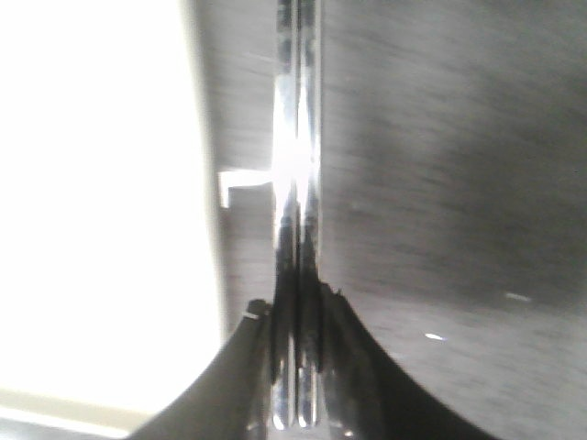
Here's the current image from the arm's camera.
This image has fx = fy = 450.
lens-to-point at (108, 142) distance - 157 mm
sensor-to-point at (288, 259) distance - 108 mm
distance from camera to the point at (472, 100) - 137 mm
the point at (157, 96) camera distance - 149 mm
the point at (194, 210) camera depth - 157 mm
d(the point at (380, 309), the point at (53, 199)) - 125 mm
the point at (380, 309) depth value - 160 mm
